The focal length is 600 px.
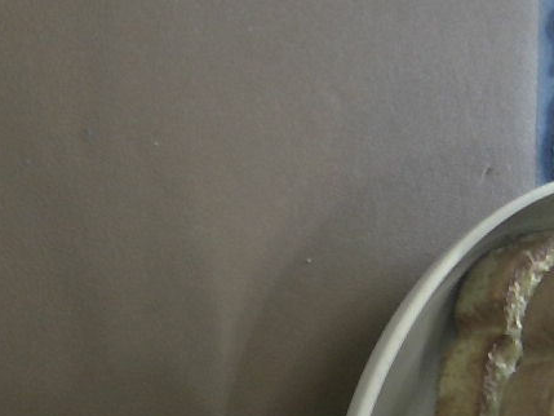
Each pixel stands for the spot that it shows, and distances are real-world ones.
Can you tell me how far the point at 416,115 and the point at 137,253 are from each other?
0.10m

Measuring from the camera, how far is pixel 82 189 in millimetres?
144

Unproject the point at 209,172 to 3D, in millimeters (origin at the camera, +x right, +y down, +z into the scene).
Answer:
(-18, -9, 159)

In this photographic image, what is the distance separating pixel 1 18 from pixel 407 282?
130 millimetres

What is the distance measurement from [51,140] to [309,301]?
0.260ft

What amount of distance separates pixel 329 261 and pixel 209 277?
1.43 inches

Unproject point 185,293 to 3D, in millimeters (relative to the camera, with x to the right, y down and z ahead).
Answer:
(-23, 22, 153)

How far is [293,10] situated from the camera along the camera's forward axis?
17.3cm

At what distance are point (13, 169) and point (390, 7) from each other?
0.393 ft

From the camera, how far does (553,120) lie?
21.6 cm

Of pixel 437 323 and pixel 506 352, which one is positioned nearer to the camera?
pixel 506 352

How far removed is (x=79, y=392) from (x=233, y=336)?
1.58 inches

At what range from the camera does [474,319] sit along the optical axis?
0.536 feet

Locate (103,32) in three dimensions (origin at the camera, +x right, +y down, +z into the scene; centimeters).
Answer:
(-4.2, -4.3, 15.0)

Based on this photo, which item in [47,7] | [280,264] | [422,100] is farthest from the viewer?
[422,100]

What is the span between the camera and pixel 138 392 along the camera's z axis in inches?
5.76

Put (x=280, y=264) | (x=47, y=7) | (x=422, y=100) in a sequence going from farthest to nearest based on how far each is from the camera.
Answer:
(x=422, y=100), (x=280, y=264), (x=47, y=7)

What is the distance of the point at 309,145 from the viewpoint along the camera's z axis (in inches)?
6.77

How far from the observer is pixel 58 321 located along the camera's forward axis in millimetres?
140

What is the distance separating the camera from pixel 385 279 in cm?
18.0

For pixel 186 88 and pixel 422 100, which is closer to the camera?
pixel 186 88

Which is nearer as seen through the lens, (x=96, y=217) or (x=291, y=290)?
(x=96, y=217)

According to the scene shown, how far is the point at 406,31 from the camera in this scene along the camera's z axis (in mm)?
190
